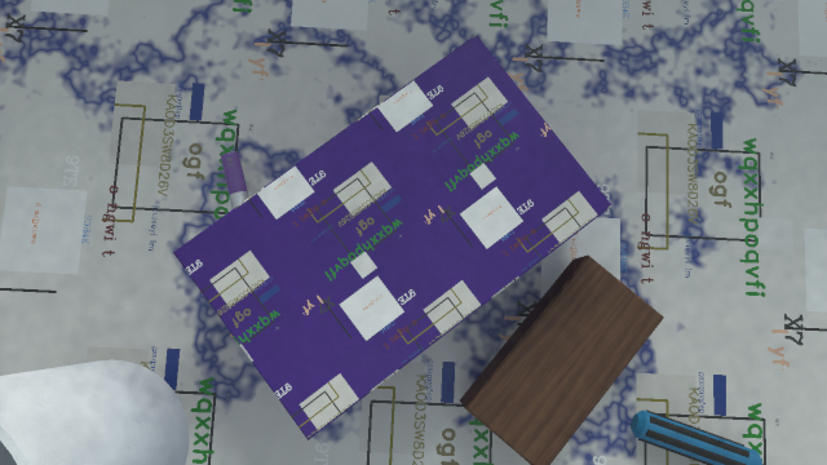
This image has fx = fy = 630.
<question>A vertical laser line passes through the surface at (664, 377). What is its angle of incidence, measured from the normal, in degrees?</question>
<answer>0°.</answer>
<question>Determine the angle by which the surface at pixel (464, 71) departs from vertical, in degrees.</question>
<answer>90°.</answer>
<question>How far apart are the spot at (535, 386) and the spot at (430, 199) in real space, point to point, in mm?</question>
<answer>115 millimetres.</answer>
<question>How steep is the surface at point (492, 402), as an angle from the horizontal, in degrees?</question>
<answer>0°.</answer>
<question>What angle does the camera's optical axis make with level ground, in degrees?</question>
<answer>83°.</answer>
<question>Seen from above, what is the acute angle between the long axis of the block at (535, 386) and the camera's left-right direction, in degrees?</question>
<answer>50°.</answer>
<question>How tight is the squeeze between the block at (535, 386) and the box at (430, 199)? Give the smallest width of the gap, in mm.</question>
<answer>16 millimetres.</answer>
